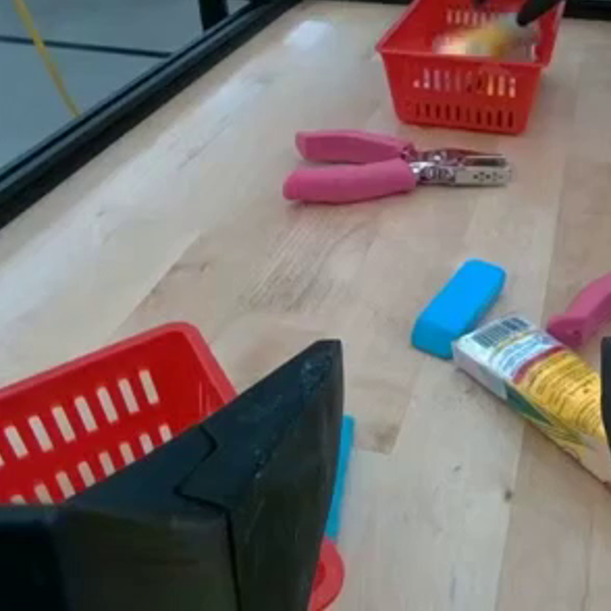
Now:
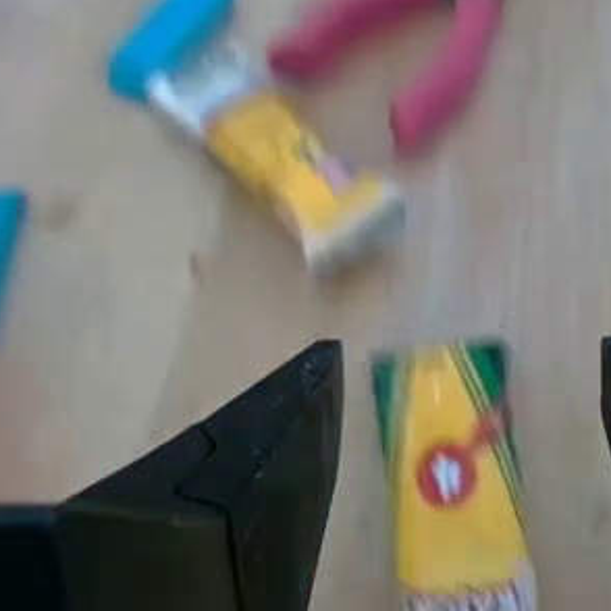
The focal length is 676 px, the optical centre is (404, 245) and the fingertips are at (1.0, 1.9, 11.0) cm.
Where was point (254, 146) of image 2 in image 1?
[570, 390]
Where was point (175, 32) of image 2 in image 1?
[468, 304]
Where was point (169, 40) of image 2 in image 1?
[464, 310]
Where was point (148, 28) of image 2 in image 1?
[440, 301]
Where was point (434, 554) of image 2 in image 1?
out of view
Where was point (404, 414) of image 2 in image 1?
out of view
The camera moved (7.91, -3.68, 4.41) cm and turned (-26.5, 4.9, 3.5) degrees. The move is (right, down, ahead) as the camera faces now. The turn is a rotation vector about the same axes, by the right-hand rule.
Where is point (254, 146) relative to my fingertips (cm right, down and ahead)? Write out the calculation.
In image 1: (570, 390)
Lens distortion: small
With the camera's turn undone = (570, 390) rotated by (26.5, -4.9, -3.5) degrees = (509, 63)
Disparity in x = 509 - 254 = 255 px
Pixels from centre = 509 - 404 = 105 px
Depth = (focal length × move right - pixels from centre × move ahead) / disparity = (676 × 7.91 - 105 × 4.41) / 255 = (5347.16 - 463.05) / 255 = 4884.11 / 255 = 19.2 cm
Right of the camera = (x - centre x) × depth / focal length = (254 - 404) × 19.2 / 676 = -4.3 cm
Down from the camera = (y - centre y) × depth / focal length = (146 - 245) × 19.2 / 676 = -2.8 cm
Offset = (right, down, depth) - fingertips = (-4.3, -2.8, 19.2) - (1.0, 1.9, 11.0) = (-5.3, -4.7, 8.2) cm
Between the fingers? no
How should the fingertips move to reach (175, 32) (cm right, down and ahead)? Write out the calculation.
In image 1: (468, 304)
Lens distortion: small
With the camera's turn undone = (468, 304) rotated by (26.5, -4.9, -3.5) degrees = (405, -24)
Disparity in x = 405 - 175 = 230 px
Pixels from centre = 405 - 404 = 1 px
Depth = (focal length × move right - pixels from centre × move ahead) / disparity = (676 × 7.91 - 1 × 4.41) / 230 = (5347.16 - 4.41) / 230 = 5342.75 / 230 = 23.2 cm
Right of the camera = (x - centre x) × depth / focal length = (175 - 404) × 23.2 / 676 = -7.9 cm
Down from the camera = (y - centre y) × depth / focal length = (32 - 245) × 23.2 / 676 = -7.3 cm
Offset = (right, down, depth) - fingertips = (-7.9, -7.3, 23.2) - (1.0, 1.9, 11.0) = (-8.9, -9.2, 12.2) cm
Between the fingers? no
